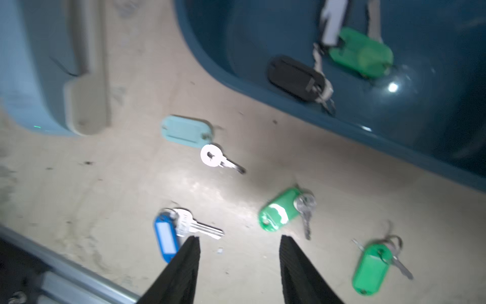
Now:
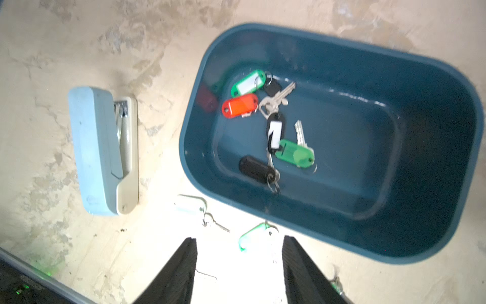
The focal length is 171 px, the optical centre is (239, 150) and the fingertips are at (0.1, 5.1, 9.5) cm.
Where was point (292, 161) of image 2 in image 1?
[355, 66]
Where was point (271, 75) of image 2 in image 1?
out of view
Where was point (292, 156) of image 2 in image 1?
[357, 57]
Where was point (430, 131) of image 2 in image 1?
out of view
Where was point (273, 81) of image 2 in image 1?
out of view
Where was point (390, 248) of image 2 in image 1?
out of view
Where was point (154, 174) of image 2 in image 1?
[132, 81]
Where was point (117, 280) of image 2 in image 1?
[85, 227]
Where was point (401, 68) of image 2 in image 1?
out of view
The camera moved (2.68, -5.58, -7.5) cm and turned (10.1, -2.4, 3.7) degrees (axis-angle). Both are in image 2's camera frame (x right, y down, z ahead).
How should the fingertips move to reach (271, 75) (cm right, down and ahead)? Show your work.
In image 1: out of view, so can't triangulate
Estimated depth ≈ 22.3 cm
Right of the camera ≈ 4.2 cm
Down from the camera ≈ -9.2 cm
Offset = (right, down, depth) - fingertips = (4.2, -9.2, 22.3) - (0.1, 5.1, 9.5) = (4.1, -14.3, 12.8) cm
Would the fingertips close on that exact spot? no
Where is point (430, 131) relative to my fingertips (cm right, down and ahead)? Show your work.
In image 1: out of view, so can't triangulate
Estimated depth ≈ 16.9 cm
Right of the camera = (x - centre x) * depth / focal length = (430 - 239) * 16.9 / 171 = 18.9 cm
Down from the camera = (y - centre y) * depth / focal length = (131 - 150) * 16.9 / 171 = -1.9 cm
Offset = (right, down, depth) - fingertips = (18.9, -1.9, 16.9) - (0.1, 5.1, 9.5) = (18.8, -7.0, 7.4) cm
Would the fingertips close on that exact spot? no
